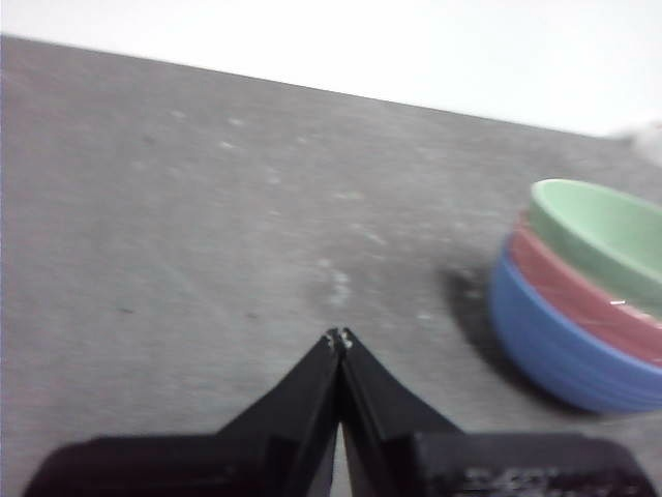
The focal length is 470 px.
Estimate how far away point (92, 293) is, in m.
0.288
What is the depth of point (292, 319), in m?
0.314
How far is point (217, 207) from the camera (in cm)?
40.5
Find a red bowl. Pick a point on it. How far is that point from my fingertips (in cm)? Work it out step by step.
Where the fingertips would meet: pixel (338, 344), depth ≈ 13.3 cm
Red bowl: pixel (579, 295), depth ≈ 25.2 cm
Ahead = object depth − fingertip depth = 25.2 − 13.3 = 11.9 cm
Right of the fingertips ≈ 12.8 cm
Down from the fingertips ≈ -0.2 cm
Distance = √(ahead² + right² + down²) = √(11.9² + 12.8² + (-0.2)²) = 17.5 cm
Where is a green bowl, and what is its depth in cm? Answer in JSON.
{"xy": [606, 230], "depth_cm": 35.4}
